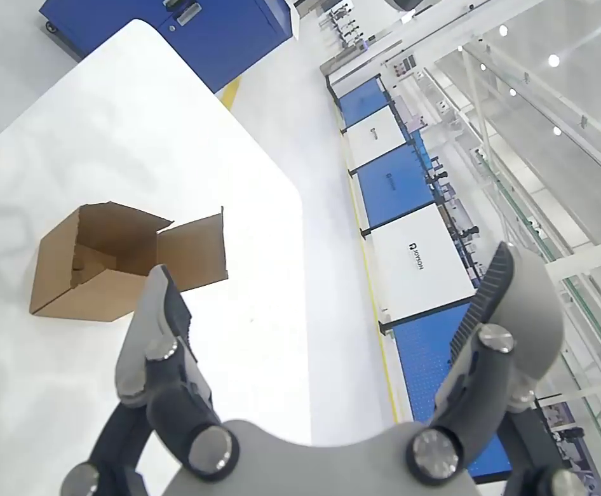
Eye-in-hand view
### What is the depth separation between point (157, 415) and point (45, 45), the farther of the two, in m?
Something like 1.192 meters.

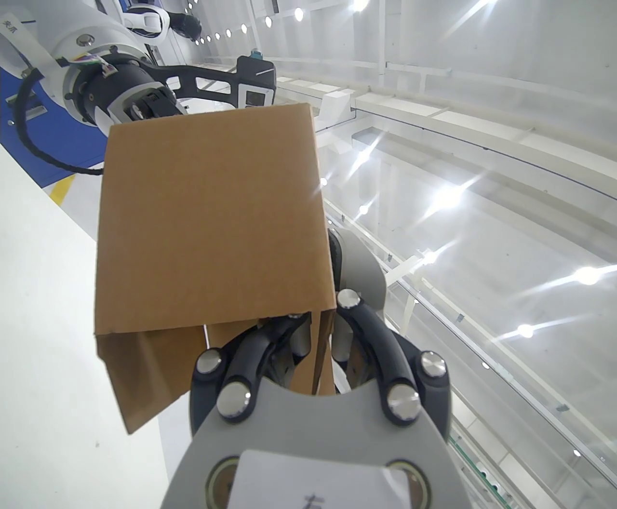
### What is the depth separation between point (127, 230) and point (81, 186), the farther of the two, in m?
Something like 1.897 meters.

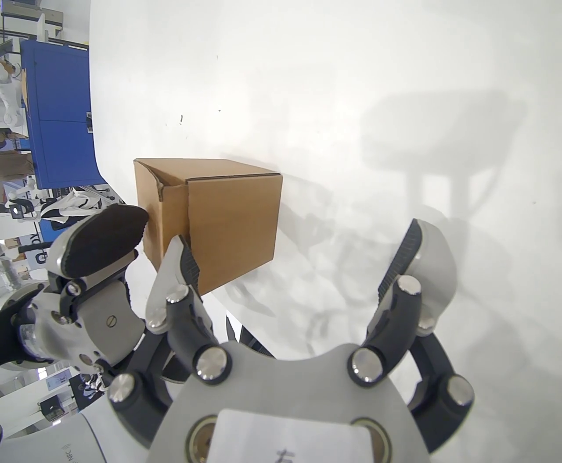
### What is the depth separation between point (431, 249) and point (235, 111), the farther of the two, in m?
Something like 0.102 meters.

